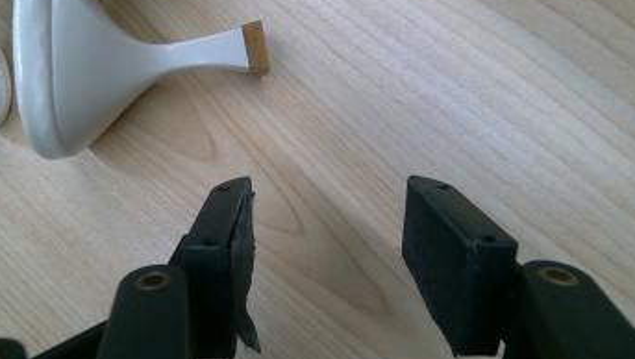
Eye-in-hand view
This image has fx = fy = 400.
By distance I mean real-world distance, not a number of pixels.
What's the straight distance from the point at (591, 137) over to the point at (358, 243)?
about 8.9 cm
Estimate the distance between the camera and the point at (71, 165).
about 13.8 cm
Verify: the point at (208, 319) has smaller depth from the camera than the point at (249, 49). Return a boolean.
true
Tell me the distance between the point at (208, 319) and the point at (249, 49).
about 8.5 cm
